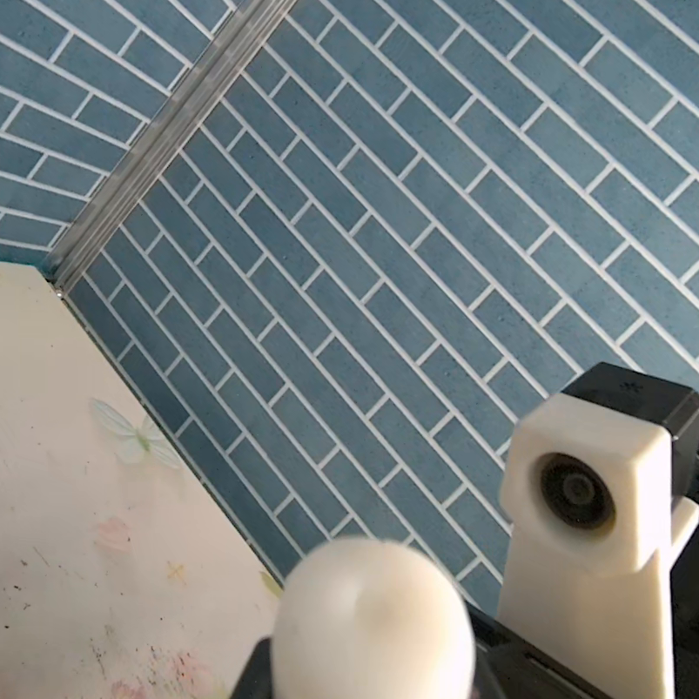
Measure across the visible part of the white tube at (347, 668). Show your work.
Real size ≈ 2.4 cm
Edges: (272, 668), (473, 668)
Size in the image = 473 - 272 = 201 px
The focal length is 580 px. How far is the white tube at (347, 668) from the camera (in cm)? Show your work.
Depth = focal length · real size / size in the image = 580 · 2.4 / 201 = 6.9 cm
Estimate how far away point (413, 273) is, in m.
0.658
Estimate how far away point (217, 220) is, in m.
0.728
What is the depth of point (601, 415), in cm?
12.7
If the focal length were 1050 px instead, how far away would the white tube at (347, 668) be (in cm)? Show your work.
Depth = focal length · real size / size in the image = 1050 · 2.4 / 201 = 12.5 cm
